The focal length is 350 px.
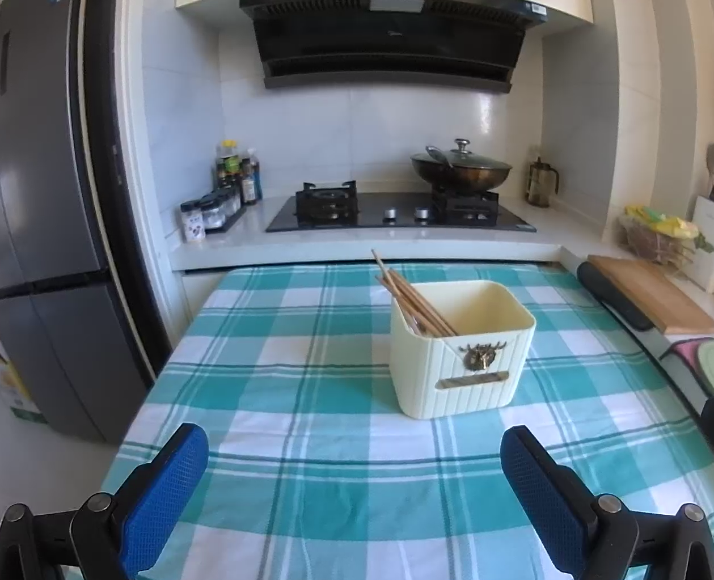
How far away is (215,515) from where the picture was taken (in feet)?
0.949

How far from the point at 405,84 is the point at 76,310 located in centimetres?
136.5

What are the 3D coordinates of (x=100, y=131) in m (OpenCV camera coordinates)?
(-0.585, -0.390, 0.591)

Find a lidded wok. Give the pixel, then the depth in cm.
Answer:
(460, 171), 92.3 cm

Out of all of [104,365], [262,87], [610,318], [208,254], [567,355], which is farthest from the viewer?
[262,87]

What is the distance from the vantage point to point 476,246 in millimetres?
829

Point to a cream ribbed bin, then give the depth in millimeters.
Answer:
[460,369], 379 millimeters

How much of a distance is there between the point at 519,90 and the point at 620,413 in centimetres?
127.8

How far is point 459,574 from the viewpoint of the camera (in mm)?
231

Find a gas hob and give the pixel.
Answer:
(401, 211)

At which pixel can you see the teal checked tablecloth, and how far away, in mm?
(332, 463), 358 mm

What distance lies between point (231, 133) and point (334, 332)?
1031 millimetres

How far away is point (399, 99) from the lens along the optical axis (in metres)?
1.184

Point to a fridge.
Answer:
(32, 179)

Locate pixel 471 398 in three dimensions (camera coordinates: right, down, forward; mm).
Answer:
(144, 133, 405)

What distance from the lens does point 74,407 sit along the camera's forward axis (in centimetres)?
102.1

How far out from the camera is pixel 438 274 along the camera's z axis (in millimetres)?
784

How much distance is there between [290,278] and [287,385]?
13.64 inches

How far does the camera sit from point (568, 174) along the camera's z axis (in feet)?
3.516

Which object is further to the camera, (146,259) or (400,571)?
(146,259)

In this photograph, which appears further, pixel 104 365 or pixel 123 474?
pixel 104 365

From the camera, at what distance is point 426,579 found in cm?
23.1
